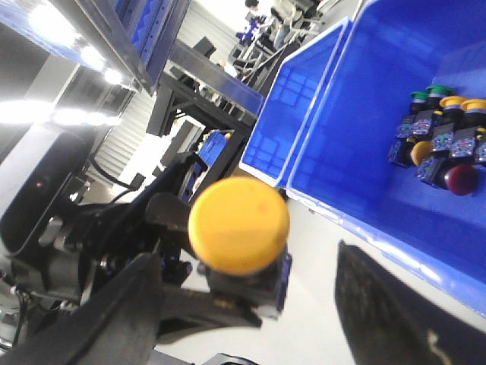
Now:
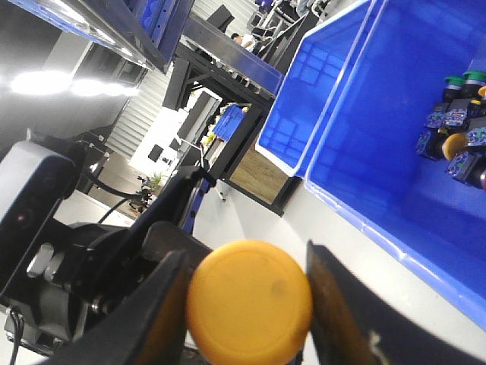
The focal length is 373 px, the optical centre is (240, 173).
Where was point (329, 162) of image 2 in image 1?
[309, 171]
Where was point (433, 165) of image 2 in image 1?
[404, 172]
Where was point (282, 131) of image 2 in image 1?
[265, 149]
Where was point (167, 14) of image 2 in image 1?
[154, 39]
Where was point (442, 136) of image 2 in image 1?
[410, 144]
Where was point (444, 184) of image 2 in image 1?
[414, 188]
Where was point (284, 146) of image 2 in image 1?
[267, 164]
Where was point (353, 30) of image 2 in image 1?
[327, 54]
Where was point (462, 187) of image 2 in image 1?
[430, 189]
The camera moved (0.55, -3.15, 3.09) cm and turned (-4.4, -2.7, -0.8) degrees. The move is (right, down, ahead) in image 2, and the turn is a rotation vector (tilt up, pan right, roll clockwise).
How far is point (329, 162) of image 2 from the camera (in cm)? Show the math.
Same point in image 1: (309, 171)
Lens distortion: small
Without the rotation = (309, 171) rotated by (4.4, 2.7, 0.8) degrees = (328, 143)
Parallax in y = 143 − 162 = -19 px
Pixels from centre = 143 − 173 = -30 px
Depth = (focal length × move down − pixels from centre × move ahead) / parallax = (373 × (-3.15) − (-30) × 3.09) / (-19) = (-1174.95 − (-92.7)) / (-19) = -1082.25 / (-19) = 57.0 cm
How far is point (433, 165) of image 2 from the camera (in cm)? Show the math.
Same point in image 1: (404, 172)
Lens distortion: small
Without the rotation = (404, 172) rotated by (4.4, 2.7, 0.8) degrees = (426, 145)
Parallax in y = 145 − 165 = -20 px
Pixels from centre = 145 − 173 = -28 px
Depth = (focal length × move down − pixels from centre × move ahead) / parallax = (373 × (-3.15) − (-28) × 3.09) / (-20) = (-1174.95 − (-86.52)) / (-20) = -1088.43 / (-20) = 54.4 cm
